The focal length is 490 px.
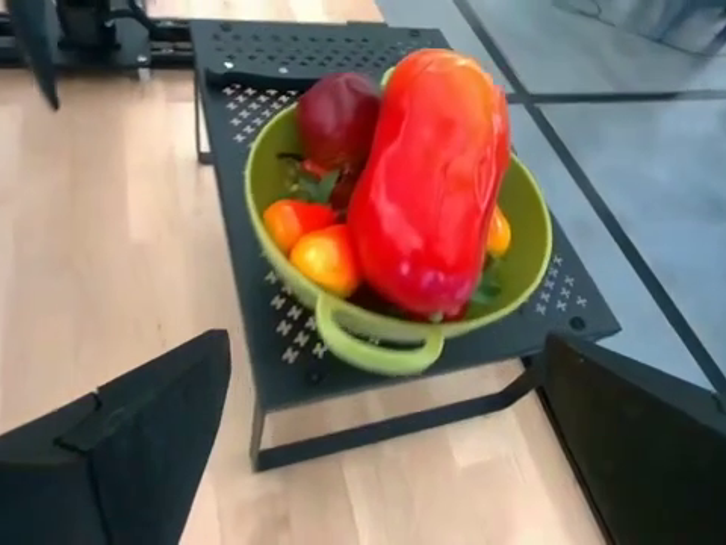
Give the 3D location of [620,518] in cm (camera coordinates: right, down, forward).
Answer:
(4.4, 4.2, 8.4)

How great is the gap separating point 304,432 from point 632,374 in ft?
1.097

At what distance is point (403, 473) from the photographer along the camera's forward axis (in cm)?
38.8

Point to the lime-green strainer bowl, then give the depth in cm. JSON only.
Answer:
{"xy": [378, 341], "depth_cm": 19.9}

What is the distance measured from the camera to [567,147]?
2088 mm

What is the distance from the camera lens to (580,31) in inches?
105.97

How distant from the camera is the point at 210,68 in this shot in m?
0.342

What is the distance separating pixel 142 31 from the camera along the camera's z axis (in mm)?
564

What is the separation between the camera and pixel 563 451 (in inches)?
16.87

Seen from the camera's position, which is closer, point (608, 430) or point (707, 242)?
point (608, 430)

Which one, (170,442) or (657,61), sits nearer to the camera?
(170,442)

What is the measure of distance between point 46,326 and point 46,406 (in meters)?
0.067

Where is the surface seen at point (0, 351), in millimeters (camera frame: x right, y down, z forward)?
(-277, 61, 364)

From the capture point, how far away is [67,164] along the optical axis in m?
0.469

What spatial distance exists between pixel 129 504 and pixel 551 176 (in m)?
2.087

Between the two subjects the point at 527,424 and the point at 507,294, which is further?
the point at 527,424

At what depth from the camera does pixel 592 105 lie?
2.319 meters

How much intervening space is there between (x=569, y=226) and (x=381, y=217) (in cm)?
180.2
